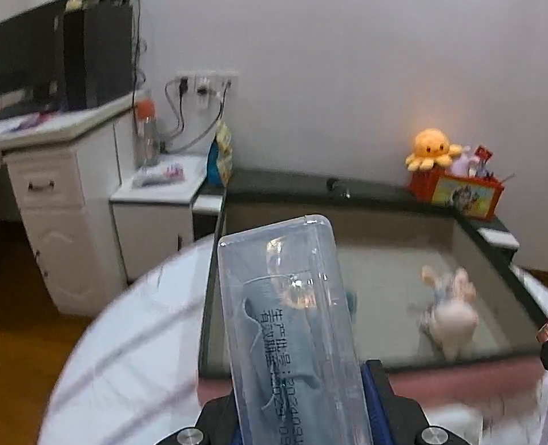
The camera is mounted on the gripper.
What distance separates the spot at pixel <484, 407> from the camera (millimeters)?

211

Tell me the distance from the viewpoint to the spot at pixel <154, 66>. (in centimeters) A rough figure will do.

126

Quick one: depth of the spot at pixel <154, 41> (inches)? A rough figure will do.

48

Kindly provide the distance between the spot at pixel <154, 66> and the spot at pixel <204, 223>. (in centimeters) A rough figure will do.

69

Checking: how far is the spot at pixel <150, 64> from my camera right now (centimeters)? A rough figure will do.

125

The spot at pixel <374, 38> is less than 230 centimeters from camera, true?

Yes

